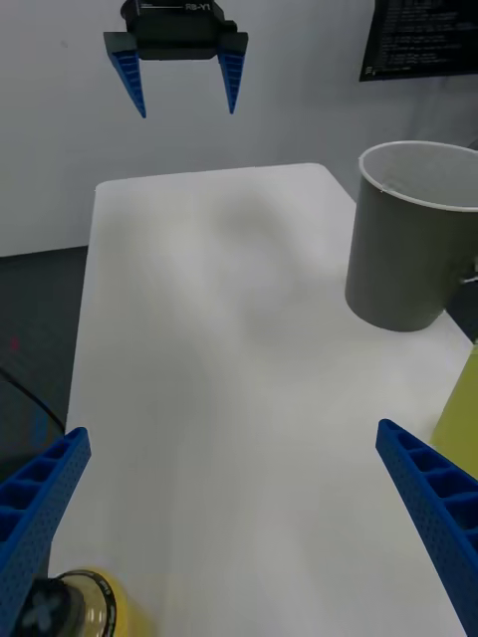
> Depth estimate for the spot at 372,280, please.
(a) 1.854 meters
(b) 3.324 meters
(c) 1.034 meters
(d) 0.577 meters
d
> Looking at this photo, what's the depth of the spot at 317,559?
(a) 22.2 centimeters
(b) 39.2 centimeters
b
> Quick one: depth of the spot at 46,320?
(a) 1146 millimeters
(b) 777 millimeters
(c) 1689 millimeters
c
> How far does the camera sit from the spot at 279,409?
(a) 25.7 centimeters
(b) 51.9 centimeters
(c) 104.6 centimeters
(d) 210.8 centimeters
b
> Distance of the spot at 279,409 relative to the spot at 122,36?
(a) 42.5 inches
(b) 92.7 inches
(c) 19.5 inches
c
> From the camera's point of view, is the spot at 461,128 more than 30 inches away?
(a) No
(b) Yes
b
